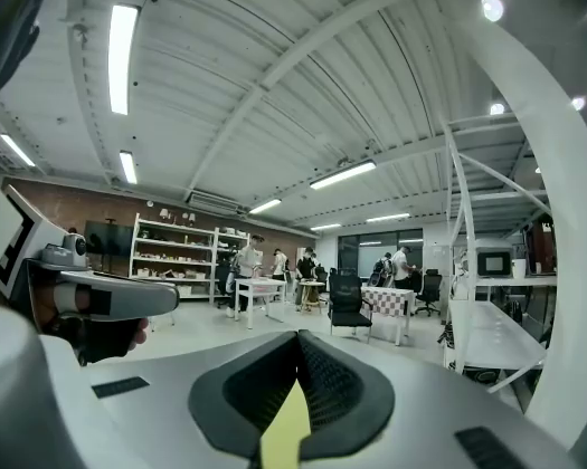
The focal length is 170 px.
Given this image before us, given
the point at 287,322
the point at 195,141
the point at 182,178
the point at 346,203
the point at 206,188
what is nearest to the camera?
the point at 195,141

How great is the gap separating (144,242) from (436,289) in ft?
23.509

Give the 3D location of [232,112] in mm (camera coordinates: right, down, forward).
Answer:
(-770, -1541, 1832)

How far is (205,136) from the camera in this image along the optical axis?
2.243m

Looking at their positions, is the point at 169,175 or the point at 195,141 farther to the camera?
the point at 169,175

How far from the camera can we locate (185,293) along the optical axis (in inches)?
140.07

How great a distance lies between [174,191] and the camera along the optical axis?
3905 mm

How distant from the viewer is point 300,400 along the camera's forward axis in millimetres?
378

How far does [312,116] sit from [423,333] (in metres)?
3.609

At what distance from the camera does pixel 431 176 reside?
2.718m

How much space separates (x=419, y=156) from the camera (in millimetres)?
2261

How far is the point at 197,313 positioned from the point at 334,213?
14.681 ft

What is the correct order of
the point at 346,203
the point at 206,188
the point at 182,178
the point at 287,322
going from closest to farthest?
the point at 287,322 < the point at 182,178 < the point at 206,188 < the point at 346,203

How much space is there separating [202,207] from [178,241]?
1172 millimetres

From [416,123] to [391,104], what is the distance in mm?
472

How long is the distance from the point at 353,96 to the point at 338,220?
387.4 centimetres

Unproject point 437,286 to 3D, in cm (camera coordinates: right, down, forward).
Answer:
(345.9, 119.4, 317.4)

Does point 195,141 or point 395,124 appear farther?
point 195,141

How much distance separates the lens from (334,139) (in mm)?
2252

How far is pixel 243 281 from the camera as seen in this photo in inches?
107.30

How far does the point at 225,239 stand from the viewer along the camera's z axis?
4.767 metres

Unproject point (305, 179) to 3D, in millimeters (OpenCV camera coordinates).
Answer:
(254, -1165, 3479)

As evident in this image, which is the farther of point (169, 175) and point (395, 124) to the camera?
point (169, 175)
